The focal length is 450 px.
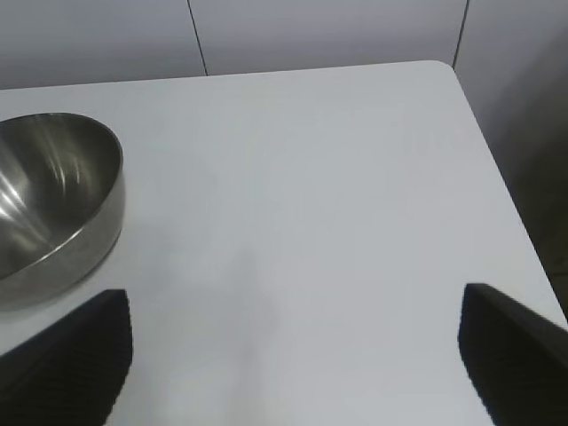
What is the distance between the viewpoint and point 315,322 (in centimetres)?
34.6

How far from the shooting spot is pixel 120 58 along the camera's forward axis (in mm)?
576

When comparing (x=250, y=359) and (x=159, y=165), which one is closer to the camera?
(x=250, y=359)

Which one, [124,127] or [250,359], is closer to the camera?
[250,359]

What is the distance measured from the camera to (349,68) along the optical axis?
1.827 ft

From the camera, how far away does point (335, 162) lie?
45.4cm

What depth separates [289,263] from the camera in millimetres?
381

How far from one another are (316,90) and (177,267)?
0.882 feet

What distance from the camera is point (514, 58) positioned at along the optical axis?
0.591 meters

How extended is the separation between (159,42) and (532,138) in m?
0.556

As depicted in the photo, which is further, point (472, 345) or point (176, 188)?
point (176, 188)

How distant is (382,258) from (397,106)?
202 mm

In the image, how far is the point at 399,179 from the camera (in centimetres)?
43.7

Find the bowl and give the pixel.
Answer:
[50,195]

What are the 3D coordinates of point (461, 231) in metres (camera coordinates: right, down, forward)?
(0.150, 0.024, 0.394)

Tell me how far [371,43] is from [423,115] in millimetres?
133

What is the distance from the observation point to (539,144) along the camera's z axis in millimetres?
706

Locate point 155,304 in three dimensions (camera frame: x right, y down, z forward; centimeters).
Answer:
(-10.2, 8.0, 35.7)
